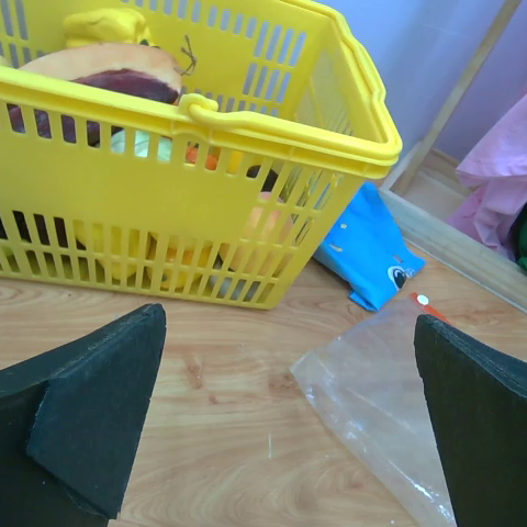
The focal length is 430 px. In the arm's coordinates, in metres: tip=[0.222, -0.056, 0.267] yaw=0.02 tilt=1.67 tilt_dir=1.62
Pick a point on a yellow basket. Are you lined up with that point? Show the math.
Yellow basket: pixel (27, 205)
Where the gripper would land if it went straight down: below the picture
Offset right in the picture ≈ -0.178 m
Offset up in the picture ≈ 0.174 m
Picture right, in the arm's axes = (cos(yaw), sin(yaw)) = (cos(0.02), sin(0.02)) = (1.000, 0.020)
Picture up, in the arm's axes = (-sin(yaw), cos(yaw)) = (-0.020, 1.000)
Move = offset right * picture right + offset up * picture up = -0.178 * (1.000, 0.020) + 0.174 * (-0.020, 1.000) = (-0.181, 0.170) m
Target = tip + move = (0.222, -0.056) + (-0.181, 0.170) = (0.041, 0.114) m
Distance to move = sqrt((-0.181)^2 + 0.170^2) = 0.248 m
Lined up (within 0.02 m)? 0.248 >= 0.02, so no
